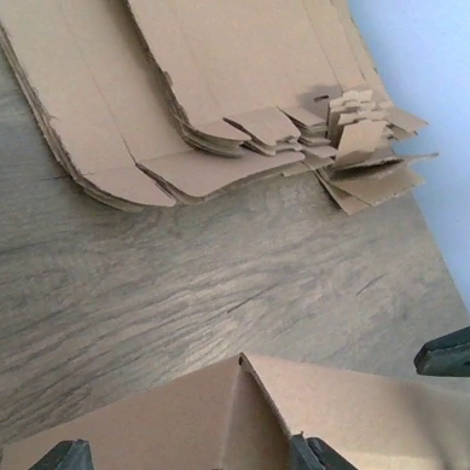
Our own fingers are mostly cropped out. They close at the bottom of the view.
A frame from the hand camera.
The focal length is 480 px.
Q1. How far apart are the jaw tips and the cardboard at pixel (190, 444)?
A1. The cardboard at pixel (190, 444) is 0.8 in away.

